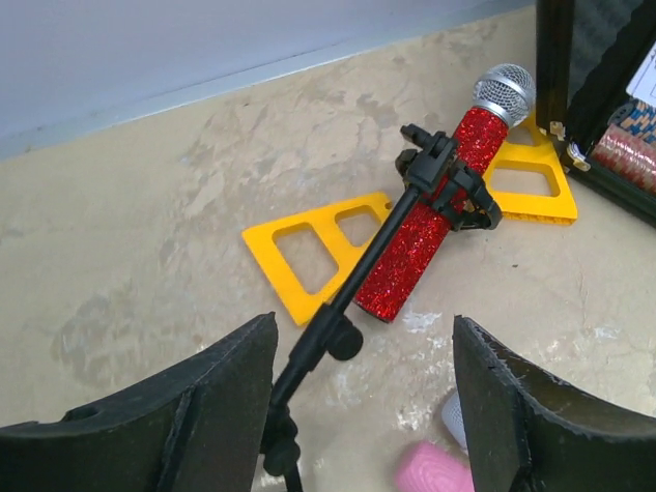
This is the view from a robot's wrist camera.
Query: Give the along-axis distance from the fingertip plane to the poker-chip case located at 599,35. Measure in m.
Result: The poker-chip case located at 599,35: 0.341m.
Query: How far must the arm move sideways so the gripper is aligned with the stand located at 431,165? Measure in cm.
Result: About 3.5cm right, I think.
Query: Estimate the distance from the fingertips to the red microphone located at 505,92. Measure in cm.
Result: The fingertips are 26.8cm from the red microphone located at 505,92.
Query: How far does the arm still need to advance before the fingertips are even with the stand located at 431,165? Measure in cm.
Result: 13.7cm more.
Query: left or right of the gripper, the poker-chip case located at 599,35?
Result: My answer: right.
